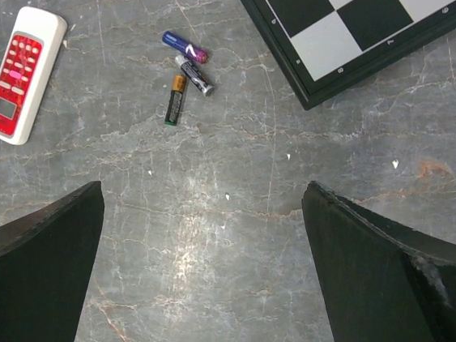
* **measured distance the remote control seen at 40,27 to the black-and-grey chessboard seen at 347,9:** 10.8 inches
